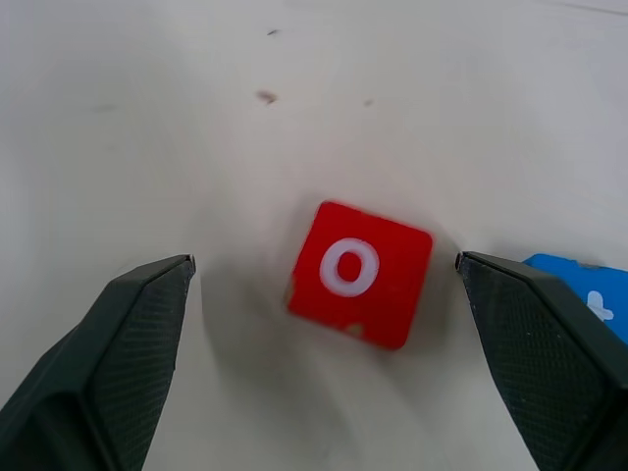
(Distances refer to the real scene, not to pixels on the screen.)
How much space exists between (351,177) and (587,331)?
6.8 cm

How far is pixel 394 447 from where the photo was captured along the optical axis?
92mm

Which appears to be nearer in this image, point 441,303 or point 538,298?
point 538,298

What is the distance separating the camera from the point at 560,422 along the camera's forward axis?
0.063m

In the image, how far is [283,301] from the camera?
10.4 cm

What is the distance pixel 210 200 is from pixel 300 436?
0.221 ft

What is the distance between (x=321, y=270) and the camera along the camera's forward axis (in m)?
0.098

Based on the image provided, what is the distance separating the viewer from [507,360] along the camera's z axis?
0.078 m

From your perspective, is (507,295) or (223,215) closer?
(507,295)

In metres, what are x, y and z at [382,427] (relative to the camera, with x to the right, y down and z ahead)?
(0.018, 0.047, 0.094)

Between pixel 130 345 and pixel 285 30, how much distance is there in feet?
0.362

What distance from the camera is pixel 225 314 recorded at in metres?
0.104

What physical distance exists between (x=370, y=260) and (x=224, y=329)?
0.139 feet

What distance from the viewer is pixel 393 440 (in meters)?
0.093

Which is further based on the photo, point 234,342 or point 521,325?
point 234,342

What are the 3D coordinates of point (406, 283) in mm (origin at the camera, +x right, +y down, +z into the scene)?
(24, 12, 96)

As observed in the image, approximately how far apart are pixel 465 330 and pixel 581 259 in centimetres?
4.0

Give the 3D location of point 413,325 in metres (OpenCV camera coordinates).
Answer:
(0.027, 0.023, 0.100)

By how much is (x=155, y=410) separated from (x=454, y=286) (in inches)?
3.04

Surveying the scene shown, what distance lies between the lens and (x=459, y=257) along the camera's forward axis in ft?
0.330

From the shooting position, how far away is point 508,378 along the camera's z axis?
78 mm
